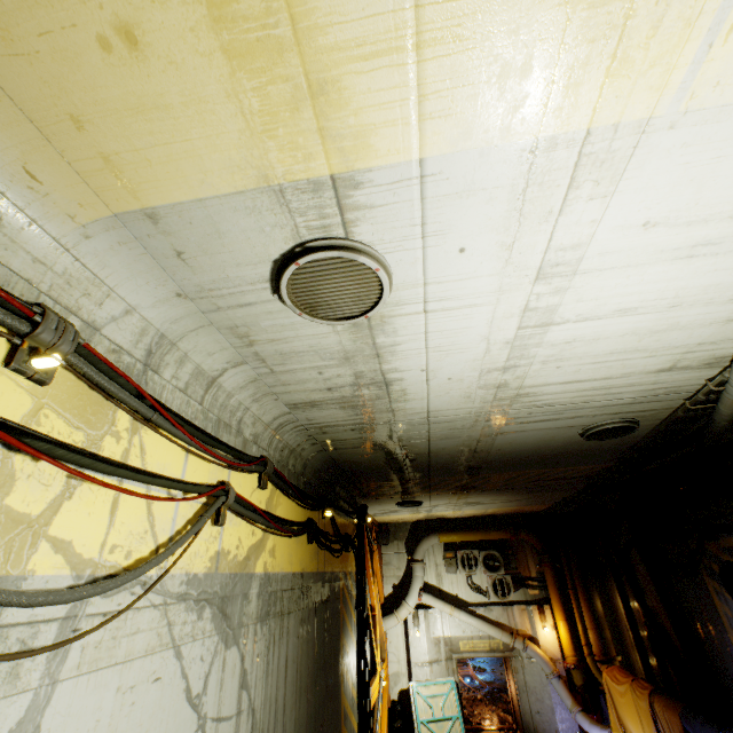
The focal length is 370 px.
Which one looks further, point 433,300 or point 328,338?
point 328,338

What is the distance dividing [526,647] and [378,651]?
5151 mm

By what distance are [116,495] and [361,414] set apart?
2.96 meters

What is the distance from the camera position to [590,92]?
1.66m

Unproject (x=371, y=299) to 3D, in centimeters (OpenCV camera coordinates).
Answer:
(4, -50, 275)

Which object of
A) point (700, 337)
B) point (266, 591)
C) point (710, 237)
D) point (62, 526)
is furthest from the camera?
point (266, 591)

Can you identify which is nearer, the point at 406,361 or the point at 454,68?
the point at 454,68

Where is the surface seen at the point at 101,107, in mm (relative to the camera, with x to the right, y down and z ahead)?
(-1173, -1148, 1622)

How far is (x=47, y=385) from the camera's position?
6.48ft

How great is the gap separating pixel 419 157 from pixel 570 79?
708mm

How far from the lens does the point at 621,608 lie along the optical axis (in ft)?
40.9

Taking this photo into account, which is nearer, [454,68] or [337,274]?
[454,68]

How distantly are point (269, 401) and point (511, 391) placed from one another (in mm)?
2912

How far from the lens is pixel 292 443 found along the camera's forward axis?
17.9 feet

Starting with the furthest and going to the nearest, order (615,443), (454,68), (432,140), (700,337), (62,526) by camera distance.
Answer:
(615,443)
(700,337)
(62,526)
(432,140)
(454,68)

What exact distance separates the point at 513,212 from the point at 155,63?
6.28 ft

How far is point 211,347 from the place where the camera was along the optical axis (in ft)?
10.7

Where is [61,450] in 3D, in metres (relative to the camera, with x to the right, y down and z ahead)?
(-1.58, 0.44, 1.90)

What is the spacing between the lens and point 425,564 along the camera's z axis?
14.3 meters

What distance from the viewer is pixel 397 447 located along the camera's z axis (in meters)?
6.25

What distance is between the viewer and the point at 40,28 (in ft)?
4.54

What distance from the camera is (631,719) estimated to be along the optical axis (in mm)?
9875

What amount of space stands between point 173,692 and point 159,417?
6.54ft
